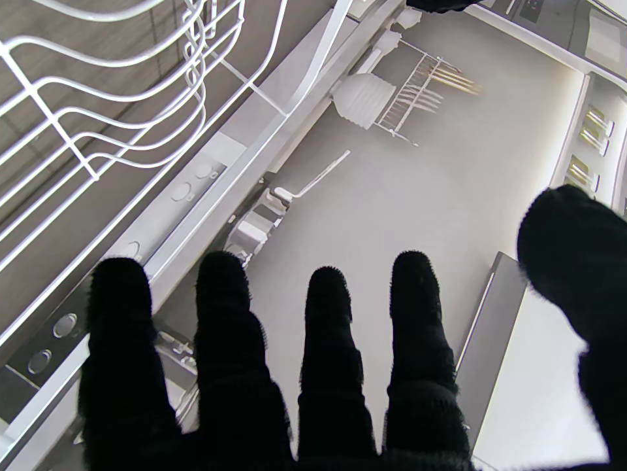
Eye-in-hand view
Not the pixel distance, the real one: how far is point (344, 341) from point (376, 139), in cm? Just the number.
45
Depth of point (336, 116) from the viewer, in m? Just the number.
0.54
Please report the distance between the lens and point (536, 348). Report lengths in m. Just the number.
0.47
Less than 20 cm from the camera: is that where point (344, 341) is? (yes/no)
yes
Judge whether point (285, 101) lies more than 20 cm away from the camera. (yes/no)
yes
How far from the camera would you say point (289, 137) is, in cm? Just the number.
52
